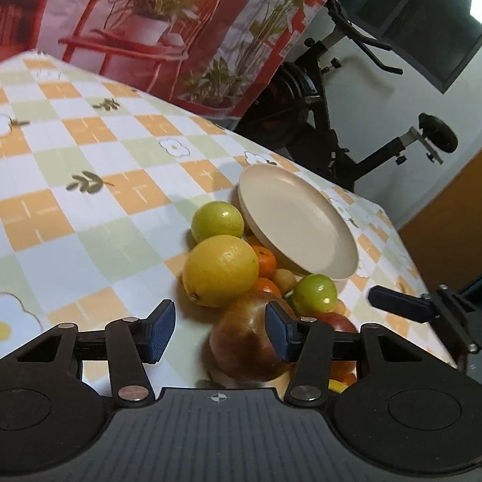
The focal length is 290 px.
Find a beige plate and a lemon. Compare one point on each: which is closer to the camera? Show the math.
Beige plate: pixel (289, 216), depth: about 38.6 cm
Lemon: pixel (220, 270), depth: about 20.5 cm
Depths: 20.5 < 38.6
Closer: lemon
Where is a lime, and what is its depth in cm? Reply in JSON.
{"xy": [315, 294], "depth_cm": 26.0}
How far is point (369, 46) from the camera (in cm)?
114.6
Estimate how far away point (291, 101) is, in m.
1.235
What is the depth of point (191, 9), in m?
0.681
